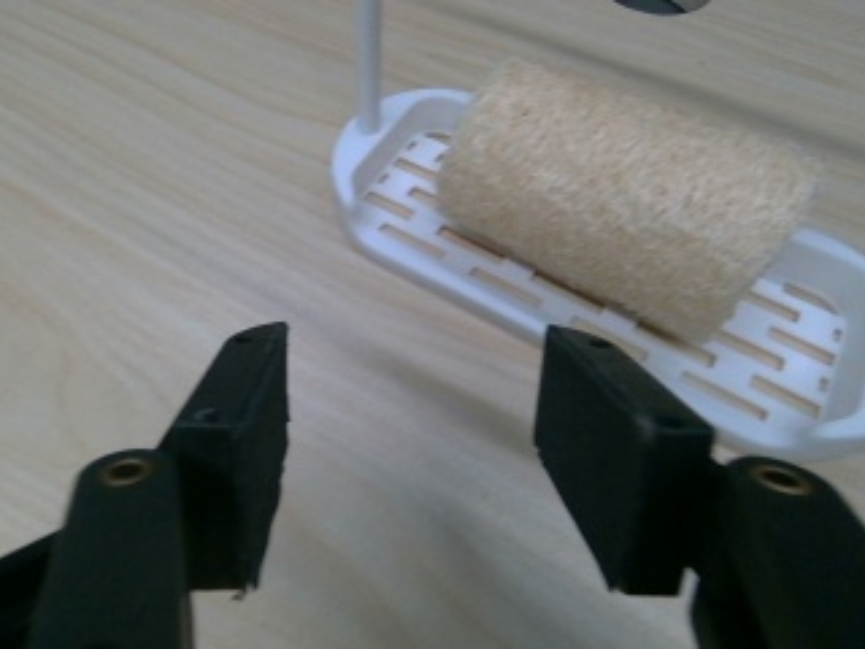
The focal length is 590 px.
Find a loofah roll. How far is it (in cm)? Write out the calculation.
Location: (644, 198)
Endpoints: (463, 116), (772, 258)
Apparent size = sqrt((772 - 463)**2 + (258 - 116)**2) = 340 px
Actual size ~ 7.5 cm
Distance = focal length * actual size / apparent size = 590 * 7.5 / 340 = 13.0 cm
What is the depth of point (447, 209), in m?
0.16
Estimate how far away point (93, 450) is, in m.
0.15
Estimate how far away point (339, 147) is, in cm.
18.0
